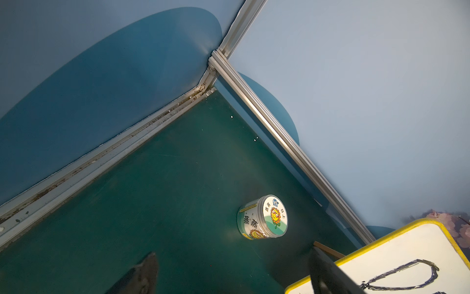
Q: You're trying to reach the jar. Move left or right? Answer in JSON.
A: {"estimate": "right"}
